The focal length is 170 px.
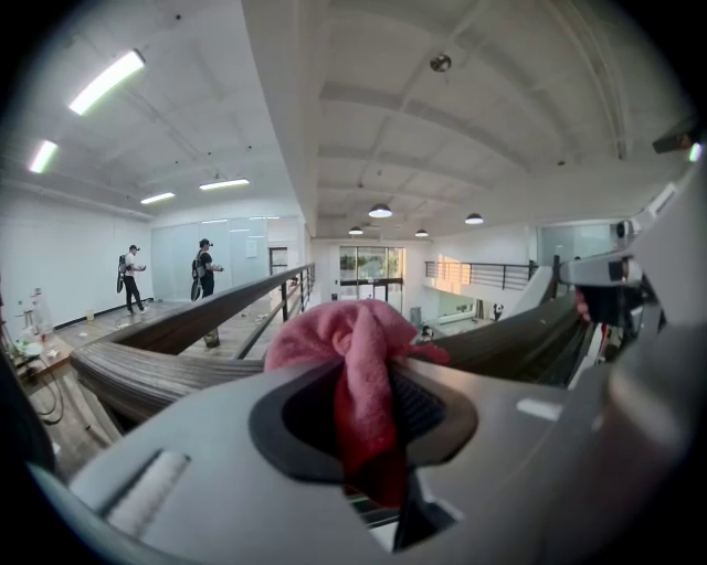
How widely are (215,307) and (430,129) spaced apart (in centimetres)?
408.9

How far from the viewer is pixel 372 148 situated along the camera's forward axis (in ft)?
10.718

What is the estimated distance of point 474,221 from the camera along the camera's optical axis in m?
4.054

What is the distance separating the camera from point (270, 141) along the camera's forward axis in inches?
106.87

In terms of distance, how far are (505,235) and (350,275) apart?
6.500 metres

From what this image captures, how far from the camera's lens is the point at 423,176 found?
425.9cm

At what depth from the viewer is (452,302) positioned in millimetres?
9257

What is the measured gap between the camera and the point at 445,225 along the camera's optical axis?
6.607 metres

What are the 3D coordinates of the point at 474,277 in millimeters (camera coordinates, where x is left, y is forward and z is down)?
(-4583, 5584, 191)

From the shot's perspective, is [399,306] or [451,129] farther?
[399,306]

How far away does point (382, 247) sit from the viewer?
8.309m

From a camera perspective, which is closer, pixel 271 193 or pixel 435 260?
pixel 271 193

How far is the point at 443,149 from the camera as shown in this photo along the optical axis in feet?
10.020

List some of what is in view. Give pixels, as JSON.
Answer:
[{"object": "handrail", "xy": [145, 371]}, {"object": "cloth", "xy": [347, 342]}]

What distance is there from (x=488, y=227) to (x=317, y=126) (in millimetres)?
6093

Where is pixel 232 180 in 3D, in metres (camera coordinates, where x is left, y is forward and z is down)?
(2.515, 2.689, -1.898)

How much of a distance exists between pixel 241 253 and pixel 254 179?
81.96 inches

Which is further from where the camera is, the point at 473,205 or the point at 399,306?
the point at 399,306
